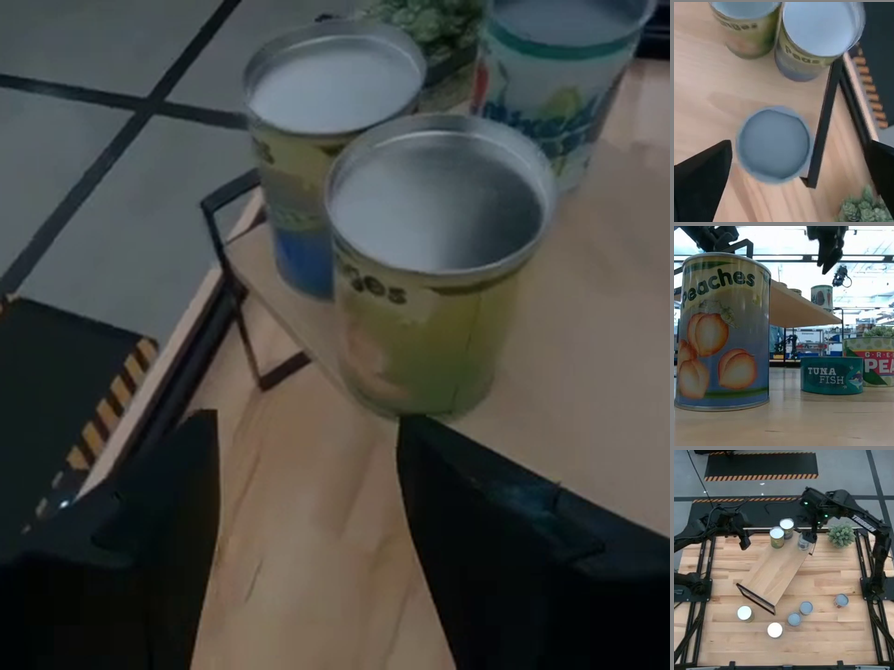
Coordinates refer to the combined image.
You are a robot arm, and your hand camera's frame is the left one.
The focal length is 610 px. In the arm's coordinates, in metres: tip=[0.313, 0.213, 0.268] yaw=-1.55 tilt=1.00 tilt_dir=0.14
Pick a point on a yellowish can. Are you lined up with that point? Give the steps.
Yellowish can: at (438, 261)
Going straight down, the gripper lands at: (362, 611)
Offset right in the image ≈ 0.032 m
Offset up in the image ≈ 0.066 m
Image right, in the arm's axes = (cos(yaw), sin(yaw)) = (cos(-1.55), sin(-1.55)) = (0.021, -1.000)
Image up, in the arm's axes = (-sin(yaw), cos(yaw)) = (1.000, 0.021)
Move = offset right × image right + offset up × image up = 0.032 × (0.021, -1.000) + 0.066 × (1.000, 0.021) = (0.067, -0.031) m
Goal = tip + move = (0.313, 0.213) + (0.067, -0.031) = (0.380, 0.182) m
Length of the move = √(0.067² + (-0.031)²) = 0.074 m
Lined up (within 0.02 m)? 0.074 ≥ 0.02, so no
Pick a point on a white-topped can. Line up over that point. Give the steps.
White-topped can: at (326, 138)
Going straight down, the gripper lands at: (362, 611)
Offset right in the image ≈ 0.006 m, after correcting for the viewing angle (in raw pixels, the point is left of the landing spot)
Offset up in the image ≈ 0.124 m
Image right, in the arm's axes = (cos(yaw), sin(yaw)) = (cos(-1.55), sin(-1.55)) = (0.021, -1.000)
Image up, in the arm's axes = (-sin(yaw), cos(yaw)) = (1.000, 0.021)
Move = offset right × image right + offset up × image up = 0.006 × (0.021, -1.000) + 0.124 × (1.000, 0.021) = (0.124, -0.003) m
Goal = tip + move = (0.313, 0.213) + (0.124, -0.003) = (0.437, 0.210) m
Length of the move = √(0.124² + (-0.003)²) = 0.124 m
Lined up to begin with (within 0.02 m)? 0.124 ≥ 0.02, so no
